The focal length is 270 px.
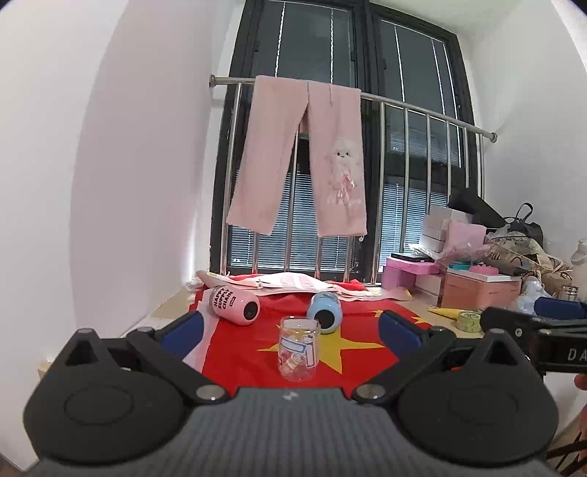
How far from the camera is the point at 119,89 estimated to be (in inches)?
14.23

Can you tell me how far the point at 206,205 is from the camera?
46.60 inches

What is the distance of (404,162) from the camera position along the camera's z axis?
1.20 m

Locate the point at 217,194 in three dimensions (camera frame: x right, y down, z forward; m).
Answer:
(-0.335, -0.194, 1.168)

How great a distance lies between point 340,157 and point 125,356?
3.490 feet

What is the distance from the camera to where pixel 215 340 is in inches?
20.25

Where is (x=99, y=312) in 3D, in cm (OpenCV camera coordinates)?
(-33.4, 12.5, 37.1)

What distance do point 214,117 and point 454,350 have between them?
1.32m

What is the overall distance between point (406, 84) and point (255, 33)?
899 mm

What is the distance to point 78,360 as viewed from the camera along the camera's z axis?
6.7 cm

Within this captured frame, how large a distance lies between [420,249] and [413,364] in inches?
45.80

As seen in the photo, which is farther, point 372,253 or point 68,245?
point 372,253

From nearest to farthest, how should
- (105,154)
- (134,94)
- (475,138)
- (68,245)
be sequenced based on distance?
(68,245) → (105,154) → (134,94) → (475,138)

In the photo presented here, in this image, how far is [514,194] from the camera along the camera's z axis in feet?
3.60

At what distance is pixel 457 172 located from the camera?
1280 millimetres

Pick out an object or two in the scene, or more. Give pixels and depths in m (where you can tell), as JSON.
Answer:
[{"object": "red flag cloth", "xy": [367, 361], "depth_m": 0.455}, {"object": "clear cup", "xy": [299, 348]}, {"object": "toppled pink cup", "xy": [233, 304], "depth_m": 0.605}]

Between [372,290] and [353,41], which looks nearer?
[372,290]

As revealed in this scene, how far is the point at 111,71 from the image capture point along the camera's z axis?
1.026 feet
